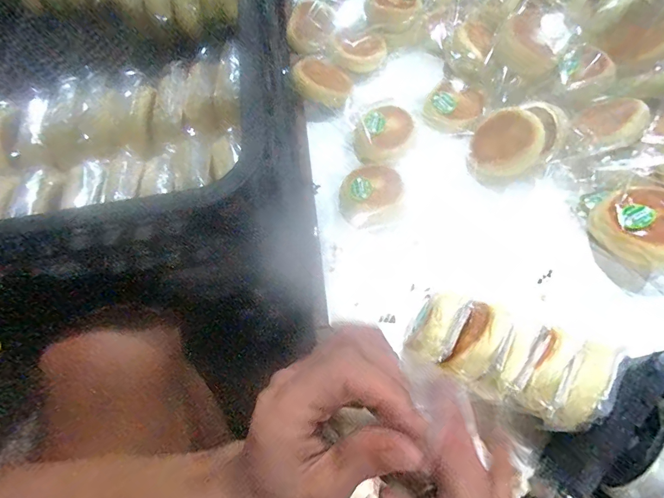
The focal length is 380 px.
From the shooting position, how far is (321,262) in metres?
0.46

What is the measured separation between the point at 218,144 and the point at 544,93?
0.45 m

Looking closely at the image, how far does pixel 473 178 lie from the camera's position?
1.662 ft

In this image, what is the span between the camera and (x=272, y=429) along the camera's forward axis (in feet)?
0.54

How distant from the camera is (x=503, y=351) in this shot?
0.34 meters

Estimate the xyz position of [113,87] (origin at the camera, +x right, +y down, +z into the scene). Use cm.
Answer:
(-19.5, -14.4, 34.3)

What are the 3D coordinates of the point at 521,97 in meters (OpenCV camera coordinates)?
(0.256, -0.206, 0.521)

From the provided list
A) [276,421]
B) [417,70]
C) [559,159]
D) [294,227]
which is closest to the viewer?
[276,421]

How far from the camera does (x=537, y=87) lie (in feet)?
1.71

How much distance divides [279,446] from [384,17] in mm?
628

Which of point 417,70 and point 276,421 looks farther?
point 417,70

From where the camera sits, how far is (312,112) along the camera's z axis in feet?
1.82

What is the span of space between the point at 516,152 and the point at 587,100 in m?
0.13

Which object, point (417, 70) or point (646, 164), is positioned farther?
point (417, 70)

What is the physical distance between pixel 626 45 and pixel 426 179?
32.1cm

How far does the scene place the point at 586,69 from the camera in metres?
0.51

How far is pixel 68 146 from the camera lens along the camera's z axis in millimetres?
346

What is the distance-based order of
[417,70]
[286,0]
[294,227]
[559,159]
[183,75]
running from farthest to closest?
[286,0] → [417,70] → [559,159] → [294,227] → [183,75]

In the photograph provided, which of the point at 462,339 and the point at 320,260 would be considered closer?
the point at 462,339

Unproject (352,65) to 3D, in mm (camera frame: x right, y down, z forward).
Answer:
(32, -282, 590)

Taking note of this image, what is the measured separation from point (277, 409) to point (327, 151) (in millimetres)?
433

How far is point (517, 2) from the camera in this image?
1.742ft
